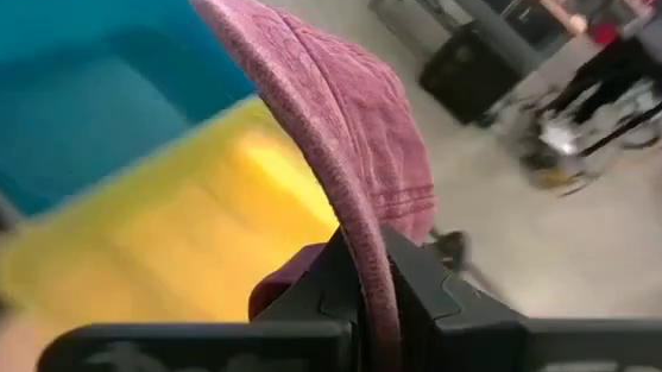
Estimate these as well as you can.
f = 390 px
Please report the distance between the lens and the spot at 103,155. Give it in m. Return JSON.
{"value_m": 0.34}

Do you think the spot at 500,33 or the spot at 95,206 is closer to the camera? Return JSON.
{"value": "spot at 95,206"}

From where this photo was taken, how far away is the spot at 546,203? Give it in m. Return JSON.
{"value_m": 2.62}

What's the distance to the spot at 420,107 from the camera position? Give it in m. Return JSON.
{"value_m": 2.51}

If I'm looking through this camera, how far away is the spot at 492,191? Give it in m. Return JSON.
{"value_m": 2.38}

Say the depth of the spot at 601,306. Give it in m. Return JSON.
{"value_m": 2.27}

